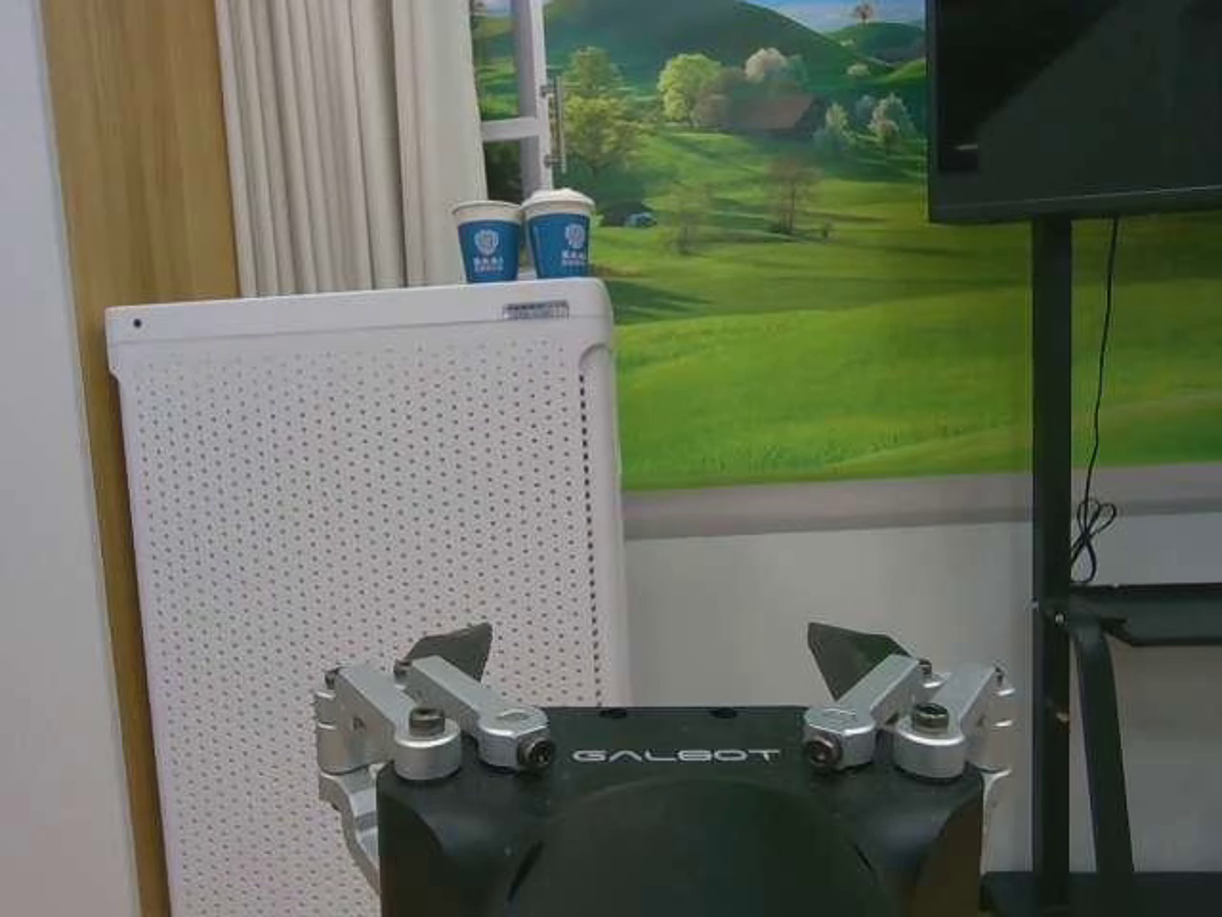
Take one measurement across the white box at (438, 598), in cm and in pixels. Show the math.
Physical span ~ 54.8 cm
Edge pixels: (145, 618), (623, 586)
Span in the image = sqrt((623 - 145)**2 + (618 - 586)**2) = 479 px
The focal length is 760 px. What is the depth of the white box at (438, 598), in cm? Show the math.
Distance = focal length * physical span / span in the image = 760 * 54.8 / 479 = 86.9 cm
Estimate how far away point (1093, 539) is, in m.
1.264
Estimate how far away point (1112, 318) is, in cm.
122.8
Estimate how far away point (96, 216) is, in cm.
85.9
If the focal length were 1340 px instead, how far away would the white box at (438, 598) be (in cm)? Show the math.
Distance = focal length * physical span / span in the image = 1340 * 54.8 / 479 = 153.3 cm
